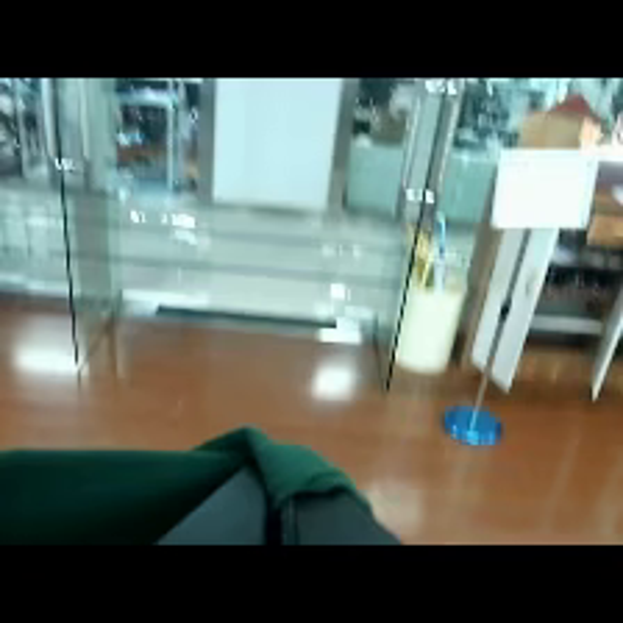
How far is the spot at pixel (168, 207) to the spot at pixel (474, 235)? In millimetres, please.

Looks like 1129 millimetres.

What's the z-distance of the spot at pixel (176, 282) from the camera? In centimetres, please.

About 255.8 centimetres from the camera.

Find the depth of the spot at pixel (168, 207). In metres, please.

Somewhere near 2.416 metres.

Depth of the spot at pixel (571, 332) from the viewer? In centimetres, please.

The camera is 234.0 centimetres from the spot at pixel (571, 332).

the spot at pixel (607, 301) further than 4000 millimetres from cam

Nope.

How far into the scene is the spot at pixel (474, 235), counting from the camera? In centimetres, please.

Around 226.9 centimetres.

